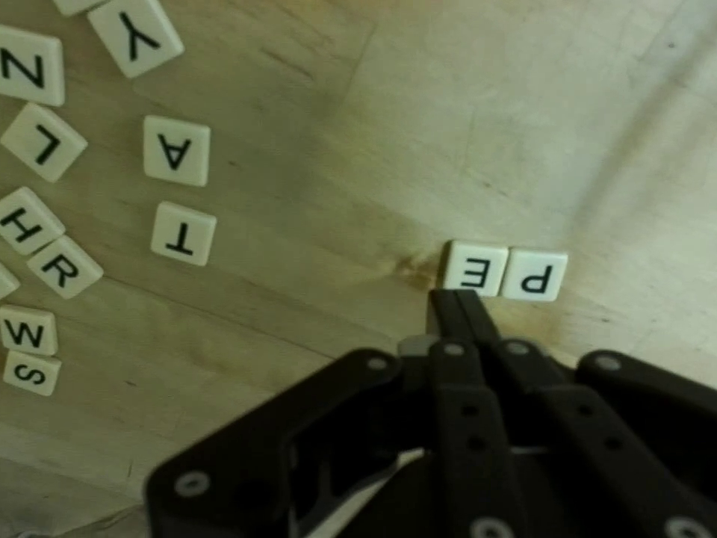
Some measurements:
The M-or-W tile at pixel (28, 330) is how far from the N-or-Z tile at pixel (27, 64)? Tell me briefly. roughly 0.098m
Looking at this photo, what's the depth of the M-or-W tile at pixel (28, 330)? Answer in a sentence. It's 0.201m away.
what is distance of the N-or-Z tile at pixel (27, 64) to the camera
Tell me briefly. About 0.151m.
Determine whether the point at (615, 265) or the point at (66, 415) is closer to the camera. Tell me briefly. The point at (615, 265), by the look of it.
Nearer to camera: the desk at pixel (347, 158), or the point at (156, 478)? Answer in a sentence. I'd say the point at (156, 478).
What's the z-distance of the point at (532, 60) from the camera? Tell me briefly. Close to 0.152m.
